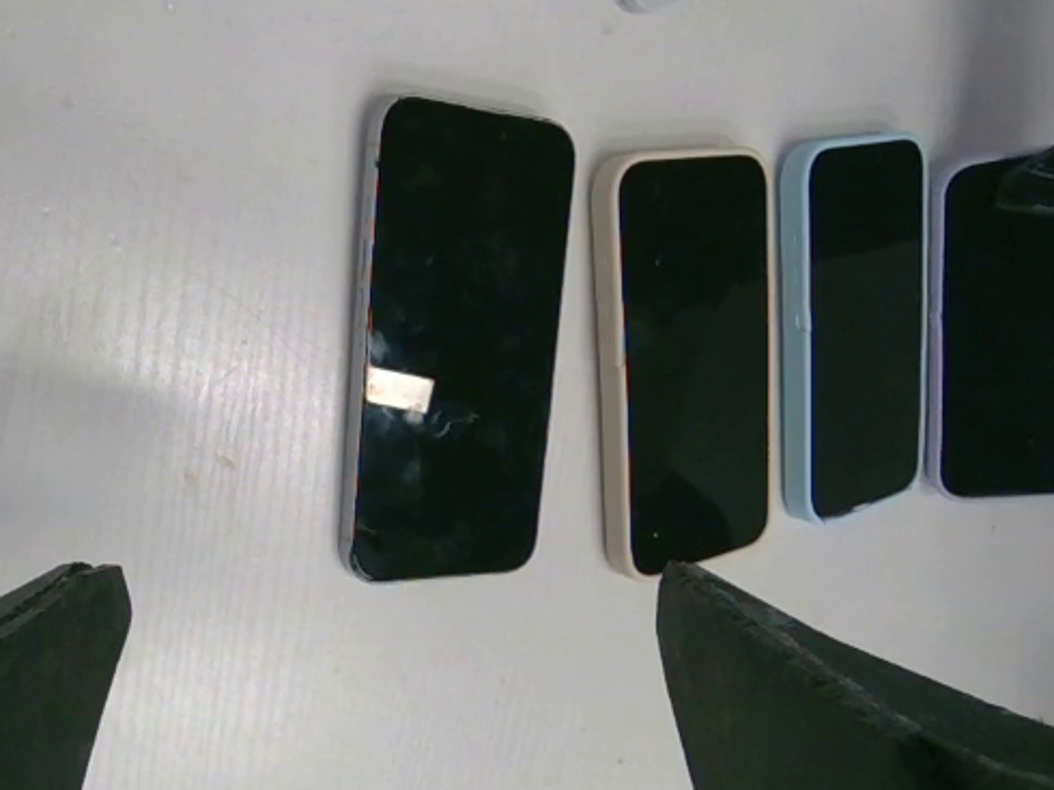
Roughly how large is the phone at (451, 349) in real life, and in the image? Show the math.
Actual span ~ 14.3 cm
Opposite edges: (428, 577), (477, 111)
Span in the image = sqrt((477 - 428)**2 + (577 - 111)**2) = 469 px
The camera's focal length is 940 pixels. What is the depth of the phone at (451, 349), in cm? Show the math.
Depth = focal length * actual span / span in the image = 940 * 14.3 / 469 = 28.7 cm
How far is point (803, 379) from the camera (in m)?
0.360
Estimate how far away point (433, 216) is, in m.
0.277
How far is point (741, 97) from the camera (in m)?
0.336
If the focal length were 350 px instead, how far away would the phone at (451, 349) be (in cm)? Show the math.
Depth = focal length * actual span / span in the image = 350 * 14.3 / 469 = 10.7 cm
